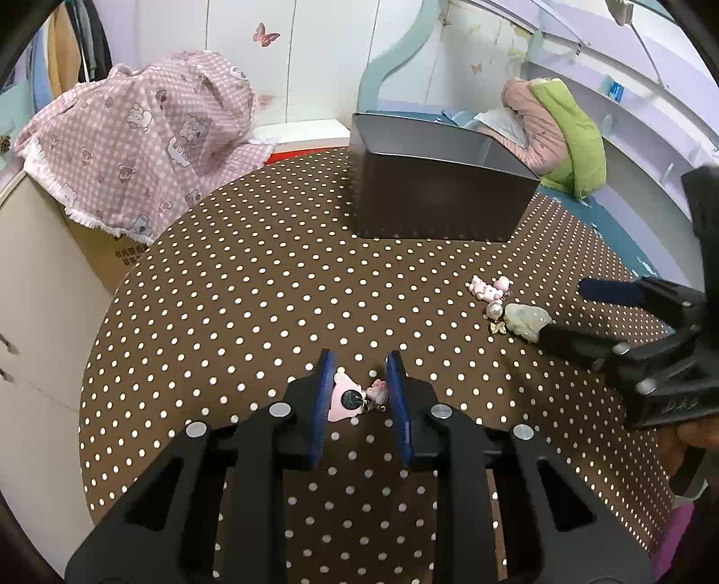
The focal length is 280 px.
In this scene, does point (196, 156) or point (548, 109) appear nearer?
point (196, 156)

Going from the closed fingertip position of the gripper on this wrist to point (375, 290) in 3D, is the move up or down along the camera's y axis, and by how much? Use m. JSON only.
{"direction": "up", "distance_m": 0.034}

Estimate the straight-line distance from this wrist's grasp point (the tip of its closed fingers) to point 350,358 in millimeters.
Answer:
13

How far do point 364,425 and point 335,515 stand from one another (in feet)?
0.157

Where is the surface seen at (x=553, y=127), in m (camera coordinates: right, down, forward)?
(0.880, -0.735, 0.859)

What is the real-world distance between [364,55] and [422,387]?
60.25 inches

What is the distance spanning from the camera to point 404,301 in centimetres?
17.0

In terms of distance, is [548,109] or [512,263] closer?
[512,263]

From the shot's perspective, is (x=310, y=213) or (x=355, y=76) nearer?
(x=310, y=213)

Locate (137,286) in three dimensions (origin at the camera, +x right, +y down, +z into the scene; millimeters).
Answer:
(-158, -2, 150)

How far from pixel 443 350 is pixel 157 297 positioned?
0.186 metres

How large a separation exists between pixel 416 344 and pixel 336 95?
1459mm

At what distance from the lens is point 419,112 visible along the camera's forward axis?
4.454ft

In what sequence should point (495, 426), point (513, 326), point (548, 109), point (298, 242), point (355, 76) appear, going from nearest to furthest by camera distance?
1. point (495, 426)
2. point (513, 326)
3. point (298, 242)
4. point (548, 109)
5. point (355, 76)

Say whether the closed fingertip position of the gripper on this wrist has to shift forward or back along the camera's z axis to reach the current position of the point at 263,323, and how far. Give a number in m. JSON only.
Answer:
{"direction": "forward", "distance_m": 0.018}

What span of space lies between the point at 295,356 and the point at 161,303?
0.325 ft

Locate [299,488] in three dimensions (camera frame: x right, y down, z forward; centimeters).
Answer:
(-2.7, 8.8, 9.7)

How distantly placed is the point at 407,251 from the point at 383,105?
1.459 meters

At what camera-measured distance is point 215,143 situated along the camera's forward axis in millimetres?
756

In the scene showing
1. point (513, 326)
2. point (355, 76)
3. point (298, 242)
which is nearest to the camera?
point (513, 326)

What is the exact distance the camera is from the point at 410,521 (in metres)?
0.091

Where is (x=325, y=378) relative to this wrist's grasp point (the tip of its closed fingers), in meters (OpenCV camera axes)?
(-0.012, -0.004, -0.039)

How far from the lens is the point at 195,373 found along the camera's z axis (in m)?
0.123

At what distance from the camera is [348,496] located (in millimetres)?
98

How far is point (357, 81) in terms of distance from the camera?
44.63 inches

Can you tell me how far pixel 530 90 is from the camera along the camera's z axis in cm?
87.9

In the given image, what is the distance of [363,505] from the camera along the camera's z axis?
95 millimetres
